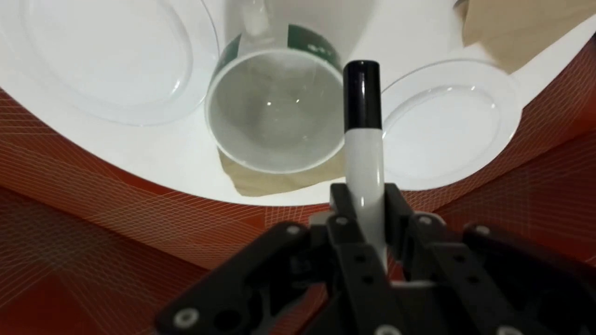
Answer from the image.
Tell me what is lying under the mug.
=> A piece of brown paper, like a napkin, is under the mug.
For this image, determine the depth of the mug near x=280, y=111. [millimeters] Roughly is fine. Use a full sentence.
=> Measured from the camera, the mug near x=280, y=111 is 340 mm away.
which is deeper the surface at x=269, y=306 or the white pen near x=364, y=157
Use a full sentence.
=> Between the surface at x=269, y=306 and the white pen near x=364, y=157, the more distant from the lens is the white pen near x=364, y=157.
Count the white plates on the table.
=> There are two white plates on the table.
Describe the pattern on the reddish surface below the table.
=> It has a pattern of thin, light crisscrossing lines.
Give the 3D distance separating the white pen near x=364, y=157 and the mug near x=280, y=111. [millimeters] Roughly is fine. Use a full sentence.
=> The Euclidean distance from the white pen near x=364, y=157 to the mug near x=280, y=111 measures 195 mm.
